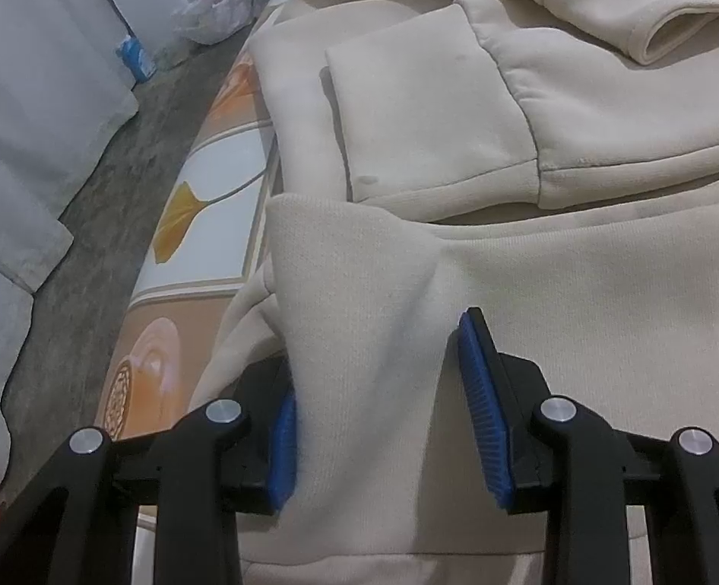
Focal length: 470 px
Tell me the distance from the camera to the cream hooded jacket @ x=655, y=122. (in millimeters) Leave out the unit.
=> 131
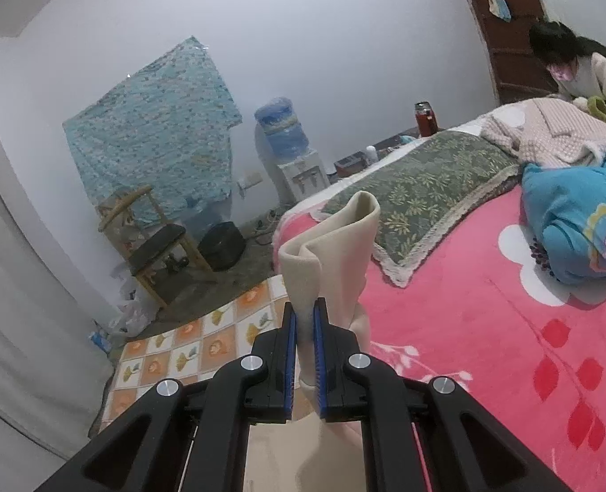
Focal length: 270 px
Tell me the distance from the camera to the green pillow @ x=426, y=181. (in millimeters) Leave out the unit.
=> 521
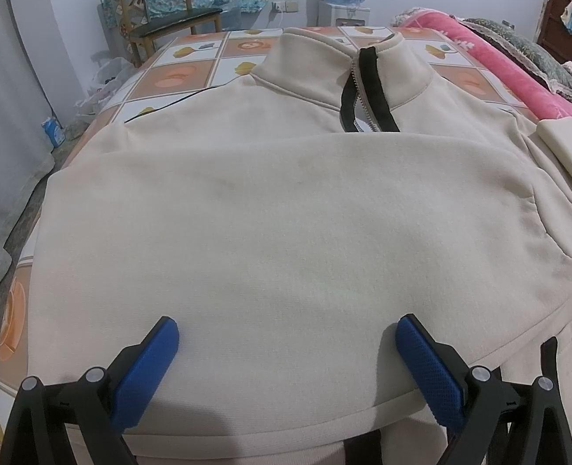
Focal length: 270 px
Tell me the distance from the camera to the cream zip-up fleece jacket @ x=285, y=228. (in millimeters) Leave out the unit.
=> 128
